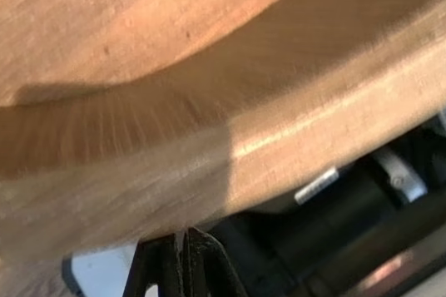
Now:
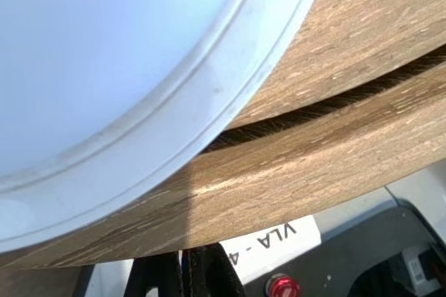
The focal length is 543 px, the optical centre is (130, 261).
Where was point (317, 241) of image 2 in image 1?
hidden
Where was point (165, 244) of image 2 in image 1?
on the gripper
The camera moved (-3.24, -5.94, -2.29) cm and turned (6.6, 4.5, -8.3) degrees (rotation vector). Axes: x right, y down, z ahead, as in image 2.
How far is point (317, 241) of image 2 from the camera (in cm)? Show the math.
In image 1: hidden, so can't triangulate
Estimated depth ≈ 48.3 cm
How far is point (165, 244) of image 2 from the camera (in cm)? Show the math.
In image 1: it moves with the camera, so can't triangulate
Estimated depth ≈ 9.5 cm
